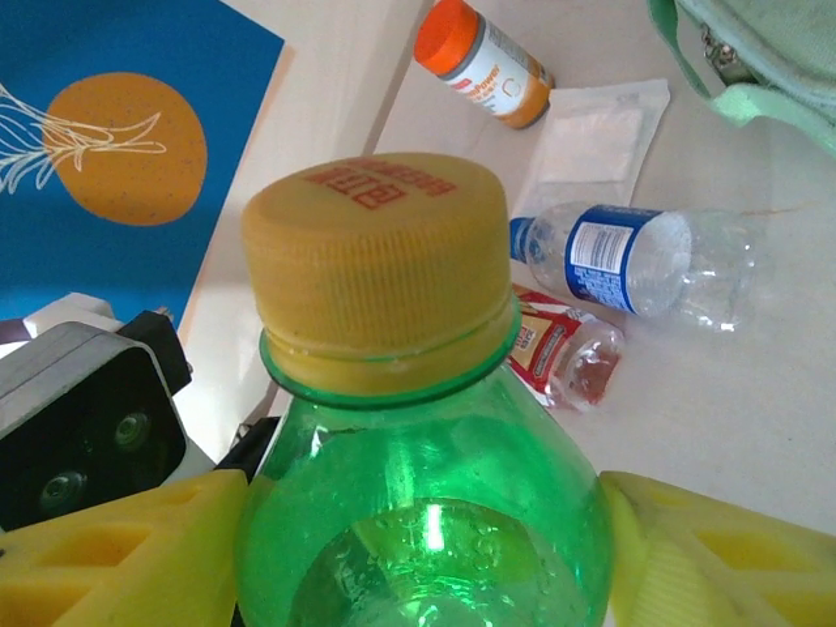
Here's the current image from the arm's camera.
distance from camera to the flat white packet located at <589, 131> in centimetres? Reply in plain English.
The depth is 37 centimetres.

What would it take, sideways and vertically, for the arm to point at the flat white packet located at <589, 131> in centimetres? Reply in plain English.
12 centimetres to the right and 2 centimetres up.

